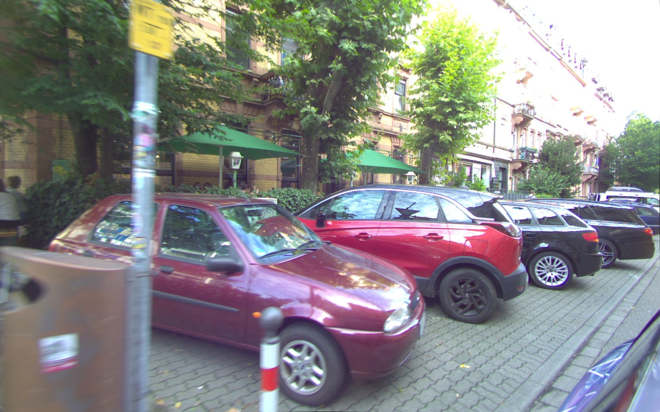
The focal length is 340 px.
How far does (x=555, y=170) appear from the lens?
26.6m

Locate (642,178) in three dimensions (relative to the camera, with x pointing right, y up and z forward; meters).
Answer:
(43.26, 3.17, 46.51)

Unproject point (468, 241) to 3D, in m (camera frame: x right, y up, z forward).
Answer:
(1.69, -0.44, 4.03)

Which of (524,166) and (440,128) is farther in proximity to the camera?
(524,166)

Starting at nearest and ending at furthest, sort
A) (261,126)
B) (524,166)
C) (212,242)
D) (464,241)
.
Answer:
(212,242)
(464,241)
(261,126)
(524,166)

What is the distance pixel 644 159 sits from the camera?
4382 cm

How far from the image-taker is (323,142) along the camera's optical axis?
1074 cm

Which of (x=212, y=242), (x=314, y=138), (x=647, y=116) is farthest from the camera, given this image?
(x=647, y=116)

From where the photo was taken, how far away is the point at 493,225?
402 cm

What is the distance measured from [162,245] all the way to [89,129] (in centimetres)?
502

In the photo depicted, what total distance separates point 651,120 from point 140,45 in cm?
6221

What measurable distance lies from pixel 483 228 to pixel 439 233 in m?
0.49

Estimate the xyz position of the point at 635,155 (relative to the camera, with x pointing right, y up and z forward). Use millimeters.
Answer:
(40005, 5752, 44025)

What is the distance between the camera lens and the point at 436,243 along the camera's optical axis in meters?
4.14

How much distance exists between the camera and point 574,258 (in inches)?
223

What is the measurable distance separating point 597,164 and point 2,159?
182ft

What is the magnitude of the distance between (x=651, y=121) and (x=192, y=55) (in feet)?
203

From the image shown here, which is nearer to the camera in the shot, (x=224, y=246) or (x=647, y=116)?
(x=224, y=246)

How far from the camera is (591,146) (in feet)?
144

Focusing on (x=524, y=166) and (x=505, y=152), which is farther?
(x=524, y=166)

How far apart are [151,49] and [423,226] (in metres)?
3.60

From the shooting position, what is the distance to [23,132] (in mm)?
7115

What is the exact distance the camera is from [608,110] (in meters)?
53.2
